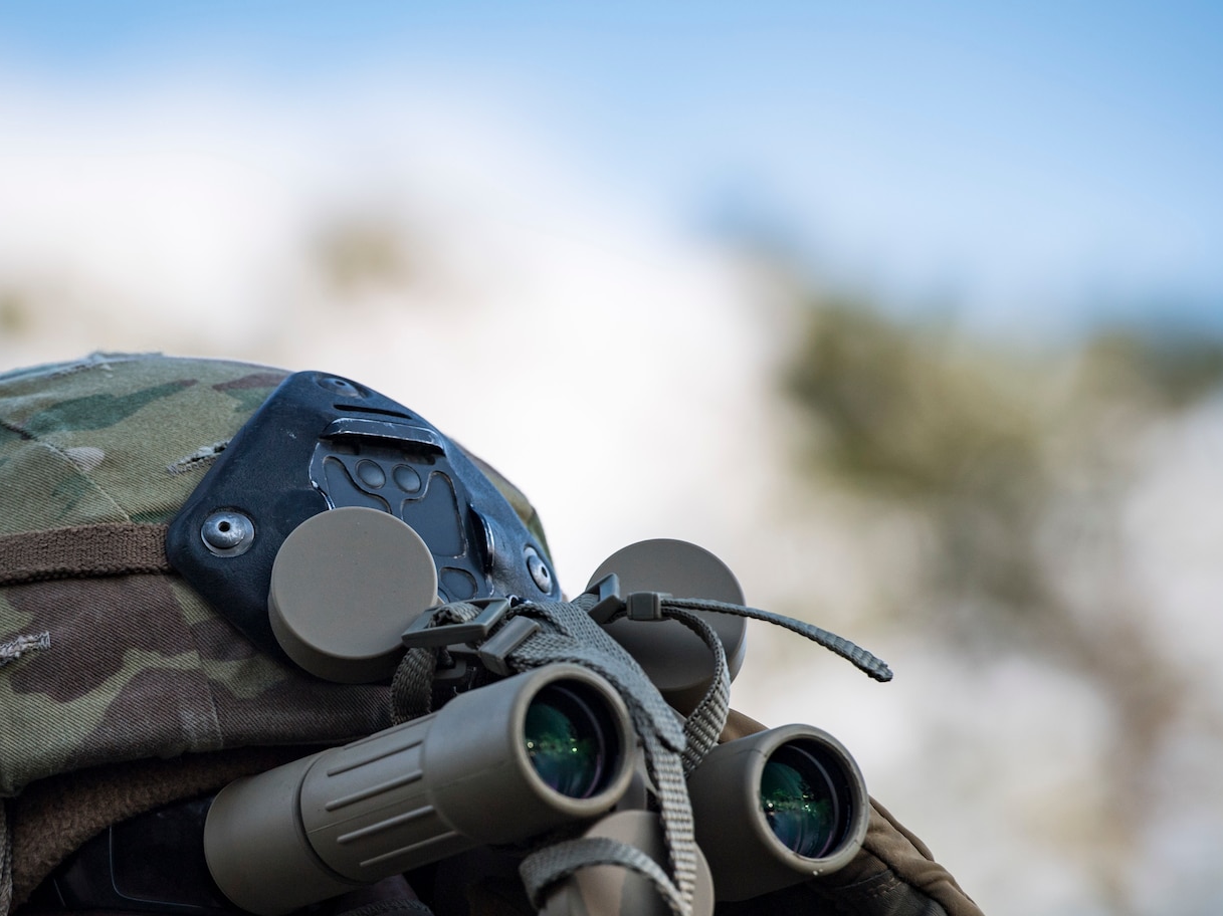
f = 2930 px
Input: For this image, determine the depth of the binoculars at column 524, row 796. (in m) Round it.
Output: It's roughly 0.69 m from the lens.
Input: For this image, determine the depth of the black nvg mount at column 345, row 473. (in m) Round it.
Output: It's roughly 0.84 m from the lens.
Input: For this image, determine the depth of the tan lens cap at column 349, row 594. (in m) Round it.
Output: It's roughly 0.78 m from the lens.
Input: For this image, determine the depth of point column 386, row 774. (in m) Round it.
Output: It's roughly 0.73 m from the lens.
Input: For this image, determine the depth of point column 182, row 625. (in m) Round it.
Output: It's roughly 0.81 m from the lens.
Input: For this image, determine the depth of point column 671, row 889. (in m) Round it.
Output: It's roughly 0.70 m from the lens.
